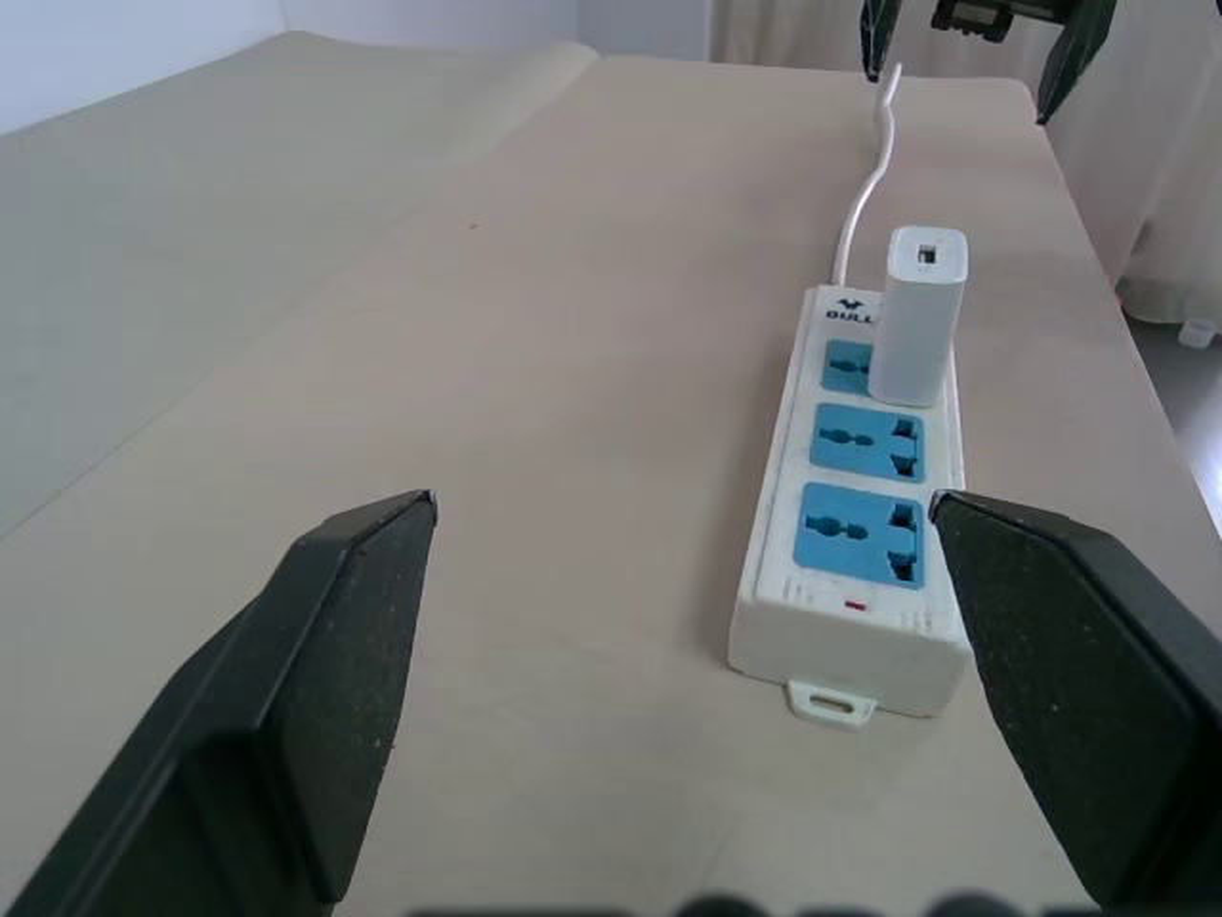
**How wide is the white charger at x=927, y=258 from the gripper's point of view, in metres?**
0.021 meters

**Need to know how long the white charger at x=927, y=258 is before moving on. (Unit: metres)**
0.054 meters

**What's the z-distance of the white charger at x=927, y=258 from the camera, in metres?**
0.220 meters

